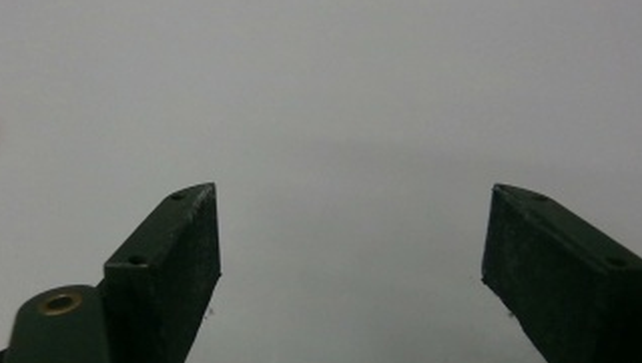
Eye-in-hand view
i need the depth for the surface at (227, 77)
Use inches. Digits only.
8.7
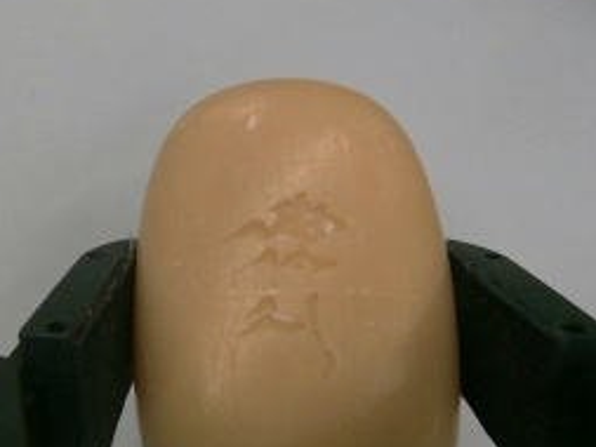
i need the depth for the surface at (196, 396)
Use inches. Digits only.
2.9
